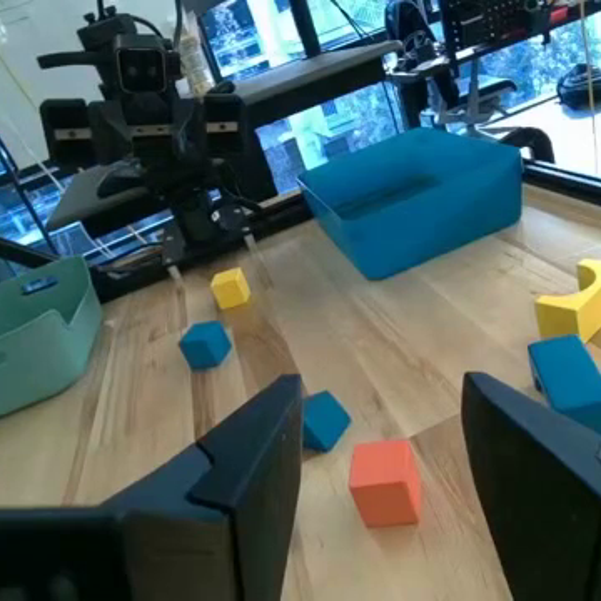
Suppose the small blue cube located at x=206, y=343 gets bumped rightward in the photo. Does that move it toward the centre?
Answer:
yes
To narrow the gap between the blue block located at x=324, y=414 and the small blue cube located at x=206, y=343 by nudging only the small blue cube located at x=206, y=343, which side of the small blue cube located at x=206, y=343 do you touch, right or left, in the camera's view?
Answer:
left
